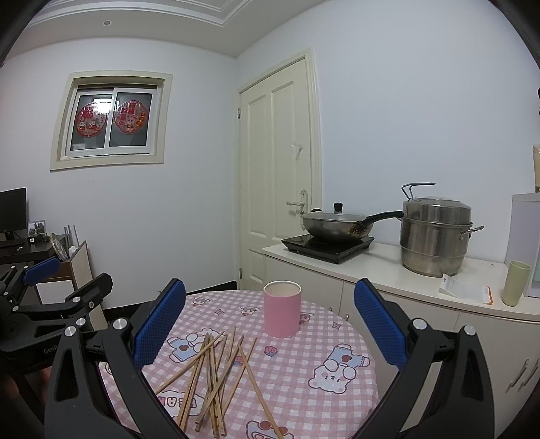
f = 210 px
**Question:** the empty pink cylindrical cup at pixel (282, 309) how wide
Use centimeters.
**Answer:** Looks like 7.8 centimeters.

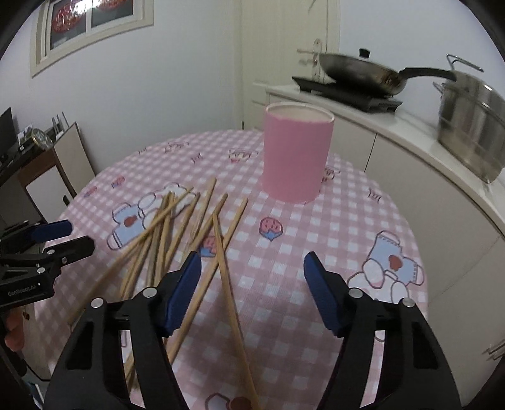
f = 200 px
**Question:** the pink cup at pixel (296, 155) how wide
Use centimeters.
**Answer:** Looks like 7.4 centimeters.

